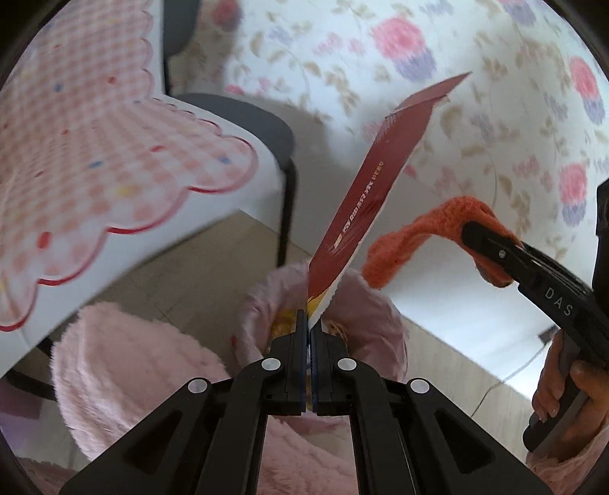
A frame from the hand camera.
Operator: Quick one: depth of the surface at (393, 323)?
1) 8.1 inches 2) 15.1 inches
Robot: 2) 15.1 inches
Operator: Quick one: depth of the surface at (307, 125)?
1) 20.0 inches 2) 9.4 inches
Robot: 1) 20.0 inches
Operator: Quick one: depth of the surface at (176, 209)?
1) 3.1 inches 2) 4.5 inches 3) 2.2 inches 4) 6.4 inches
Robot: 4) 6.4 inches
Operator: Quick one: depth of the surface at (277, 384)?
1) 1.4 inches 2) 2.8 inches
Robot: 2) 2.8 inches
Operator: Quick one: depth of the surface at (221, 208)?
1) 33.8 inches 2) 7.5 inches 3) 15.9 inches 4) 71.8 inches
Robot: 2) 7.5 inches
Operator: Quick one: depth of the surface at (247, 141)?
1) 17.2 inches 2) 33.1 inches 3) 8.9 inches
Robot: 3) 8.9 inches
